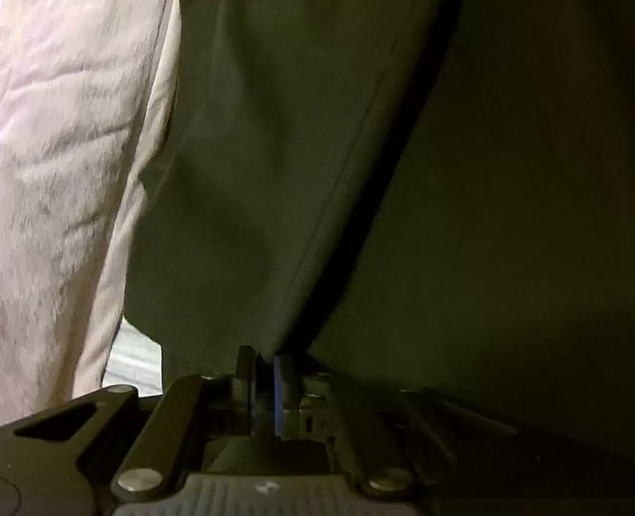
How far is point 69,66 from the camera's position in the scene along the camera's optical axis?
0.781 feet

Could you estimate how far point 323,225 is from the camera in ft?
0.521

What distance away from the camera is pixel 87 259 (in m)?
0.226

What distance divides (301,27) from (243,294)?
12.5cm

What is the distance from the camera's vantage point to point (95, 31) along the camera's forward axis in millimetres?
245

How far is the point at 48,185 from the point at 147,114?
7.7 cm

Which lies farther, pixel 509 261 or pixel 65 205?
pixel 65 205

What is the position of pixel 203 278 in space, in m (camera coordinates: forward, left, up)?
(0.193, 0.052, -0.010)

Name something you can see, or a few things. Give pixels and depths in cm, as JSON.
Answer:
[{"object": "dark garment", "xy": [446, 146], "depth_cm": 14.3}]

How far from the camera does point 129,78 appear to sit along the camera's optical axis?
0.240 m

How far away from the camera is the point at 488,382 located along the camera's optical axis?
126 mm

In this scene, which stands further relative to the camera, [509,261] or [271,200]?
[271,200]

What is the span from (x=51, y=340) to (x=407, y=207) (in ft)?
0.696

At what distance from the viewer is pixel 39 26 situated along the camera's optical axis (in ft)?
0.827

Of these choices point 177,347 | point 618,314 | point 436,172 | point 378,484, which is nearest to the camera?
point 378,484

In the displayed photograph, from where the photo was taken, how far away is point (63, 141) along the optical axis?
229mm

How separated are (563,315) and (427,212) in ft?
0.189

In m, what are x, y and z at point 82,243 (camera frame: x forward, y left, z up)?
(0.226, 0.137, 0.009)
